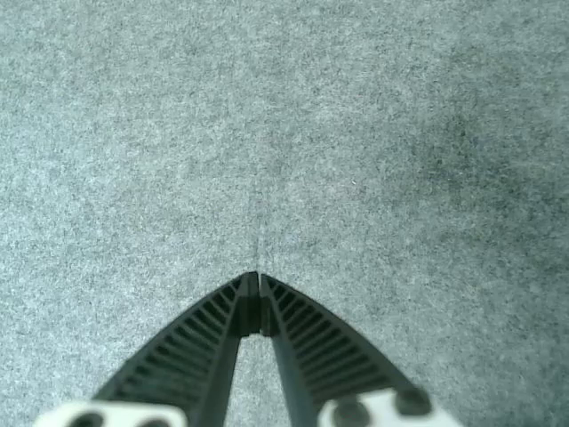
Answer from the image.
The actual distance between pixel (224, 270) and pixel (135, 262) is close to 7.8 cm.
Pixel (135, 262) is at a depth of 33.1 cm.
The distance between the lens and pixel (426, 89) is 28.9 cm.
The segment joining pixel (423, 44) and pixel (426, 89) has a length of 3.4 cm.
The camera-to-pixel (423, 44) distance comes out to 29.3 cm.
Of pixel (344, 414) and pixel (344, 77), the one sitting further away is pixel (344, 77).
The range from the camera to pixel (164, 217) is 32.8 cm.
